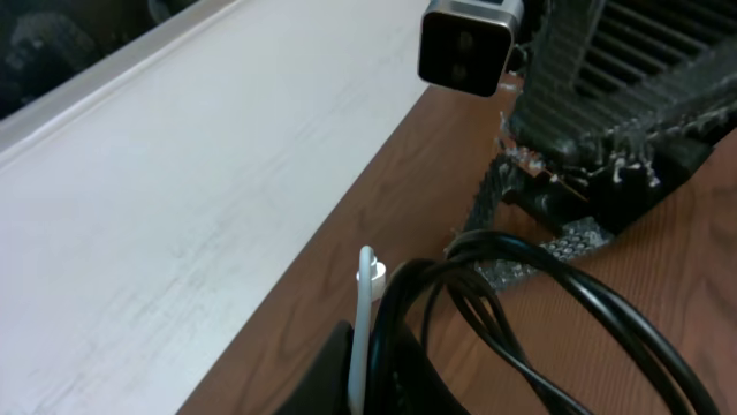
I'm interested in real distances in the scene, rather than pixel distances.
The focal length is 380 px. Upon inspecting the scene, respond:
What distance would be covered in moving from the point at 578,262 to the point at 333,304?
32.8cm

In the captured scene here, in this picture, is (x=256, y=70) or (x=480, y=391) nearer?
(x=480, y=391)

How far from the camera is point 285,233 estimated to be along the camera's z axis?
0.62 meters

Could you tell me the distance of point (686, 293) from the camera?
0.38 metres

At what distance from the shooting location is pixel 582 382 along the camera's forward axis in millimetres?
358

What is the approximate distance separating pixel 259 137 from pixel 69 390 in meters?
0.38

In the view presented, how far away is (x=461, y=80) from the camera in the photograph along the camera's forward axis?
184 millimetres

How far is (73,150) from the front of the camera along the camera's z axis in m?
0.39

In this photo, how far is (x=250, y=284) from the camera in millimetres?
581

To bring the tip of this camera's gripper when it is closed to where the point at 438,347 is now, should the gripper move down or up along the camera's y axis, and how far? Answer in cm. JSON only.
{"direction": "down", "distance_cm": 13.0}

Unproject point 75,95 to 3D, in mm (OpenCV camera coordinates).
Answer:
(-317, -121, 396)

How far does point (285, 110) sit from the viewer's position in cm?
59.1

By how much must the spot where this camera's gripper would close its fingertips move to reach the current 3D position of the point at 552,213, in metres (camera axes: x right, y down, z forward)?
(0.088, -0.031, 0.083)

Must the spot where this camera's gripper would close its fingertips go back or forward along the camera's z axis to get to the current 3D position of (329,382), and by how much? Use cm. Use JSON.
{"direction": "back", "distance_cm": 3.3}

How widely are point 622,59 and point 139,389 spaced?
1.914ft

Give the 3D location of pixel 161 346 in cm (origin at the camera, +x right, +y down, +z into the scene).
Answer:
(-27.3, 18.1, 48.4)

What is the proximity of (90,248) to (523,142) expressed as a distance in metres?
0.48

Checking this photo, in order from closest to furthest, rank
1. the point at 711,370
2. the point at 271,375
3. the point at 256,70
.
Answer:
1. the point at 711,370
2. the point at 271,375
3. the point at 256,70

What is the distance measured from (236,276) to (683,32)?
22.32 inches

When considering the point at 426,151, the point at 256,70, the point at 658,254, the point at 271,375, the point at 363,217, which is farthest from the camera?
the point at 426,151

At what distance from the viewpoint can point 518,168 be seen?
193 millimetres

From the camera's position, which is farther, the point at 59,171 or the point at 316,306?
the point at 316,306

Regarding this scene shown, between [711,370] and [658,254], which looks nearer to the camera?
[711,370]

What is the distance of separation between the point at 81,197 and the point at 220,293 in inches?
8.56

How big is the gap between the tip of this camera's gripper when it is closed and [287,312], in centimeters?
50.0

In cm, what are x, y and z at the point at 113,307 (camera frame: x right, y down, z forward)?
(-30.3, 11.6, 43.5)

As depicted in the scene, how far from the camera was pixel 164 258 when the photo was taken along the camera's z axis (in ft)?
1.55
